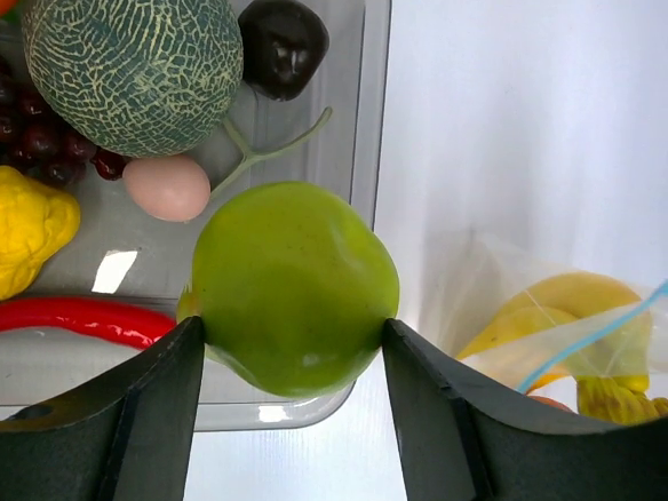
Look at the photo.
If the arm is centered on the green pear and needs to be centered on the melon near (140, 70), does it move right or left in the camera view? Left
Measuring x from the photo's centre, increasing to the right, is the melon's horizontal error negative or positive? Negative
Applying a synthetic depth-of-field filter focused right near the lens, which would lose more detail, the green pear or the melon? The melon
By the rule that equal-sized things look smaller with distance, which of two equal-sized objects at these positions would seem largest, the green pear or the melon? The green pear
